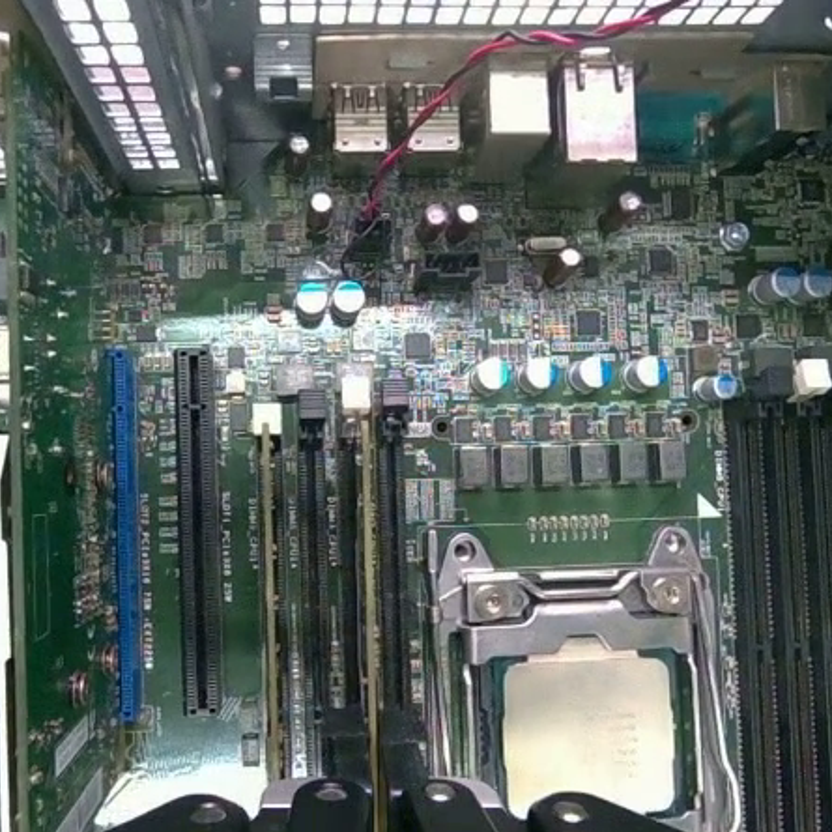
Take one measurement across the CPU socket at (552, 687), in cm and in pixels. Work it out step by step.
True span ≈ 7.6 cm
Endpoints: (427, 687), (720, 687)
Span in pixels = 720 - 427 = 293 px
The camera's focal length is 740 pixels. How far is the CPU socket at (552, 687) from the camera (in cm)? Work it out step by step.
Depth = focal length × true span / span in pixels = 740 × 7.6 / 293 = 19.2 cm
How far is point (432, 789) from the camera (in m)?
0.118
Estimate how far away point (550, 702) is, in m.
0.184
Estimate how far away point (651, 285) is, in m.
0.197
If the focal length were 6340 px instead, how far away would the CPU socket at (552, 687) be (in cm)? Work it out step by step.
Depth = focal length × true span / span in pixels = 6340 × 7.6 / 293 = 164.5 cm
